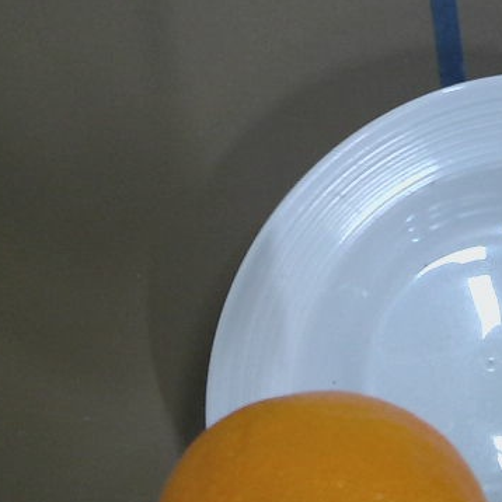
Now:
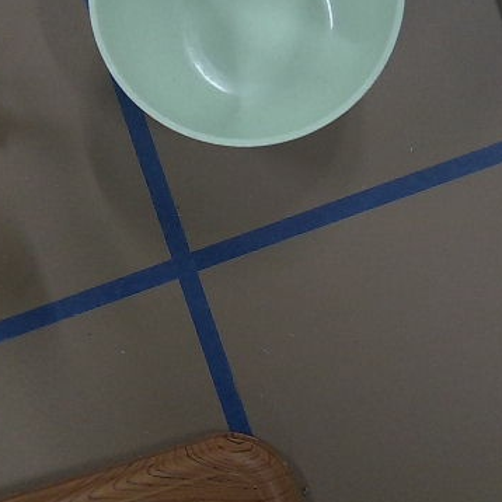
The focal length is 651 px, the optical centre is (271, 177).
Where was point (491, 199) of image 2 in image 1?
out of view
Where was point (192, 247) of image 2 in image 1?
out of view
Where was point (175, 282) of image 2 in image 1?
out of view
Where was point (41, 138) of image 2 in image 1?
out of view
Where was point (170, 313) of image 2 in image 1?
out of view
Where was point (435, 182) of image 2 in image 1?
out of view
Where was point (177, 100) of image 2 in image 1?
out of view
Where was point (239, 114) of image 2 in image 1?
out of view
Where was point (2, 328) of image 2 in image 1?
out of view
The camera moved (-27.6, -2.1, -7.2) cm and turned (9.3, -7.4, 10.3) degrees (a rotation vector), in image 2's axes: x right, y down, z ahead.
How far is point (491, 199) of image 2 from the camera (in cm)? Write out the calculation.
In image 1: out of view, so can't triangulate
Estimated depth ≈ 32.1 cm
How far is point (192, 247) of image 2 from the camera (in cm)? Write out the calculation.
In image 1: out of view, so can't triangulate
Estimated depth ≈ 32.4 cm
